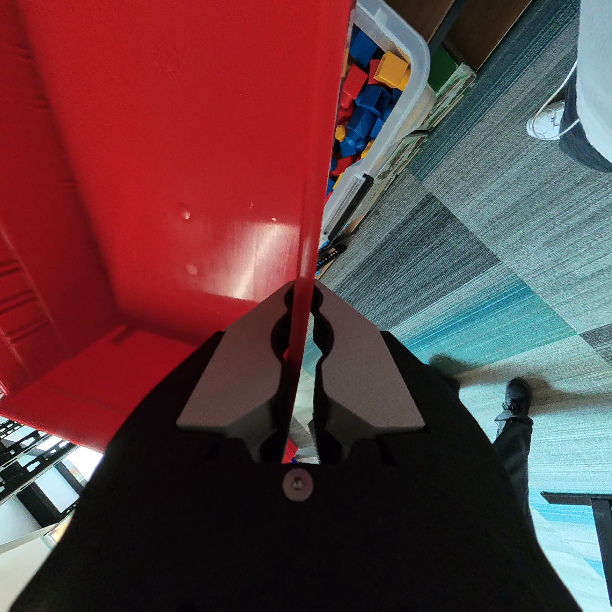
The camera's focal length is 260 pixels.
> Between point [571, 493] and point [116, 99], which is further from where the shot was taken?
Point [571, 493]
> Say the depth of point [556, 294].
1.121 m
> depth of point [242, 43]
0.124 m
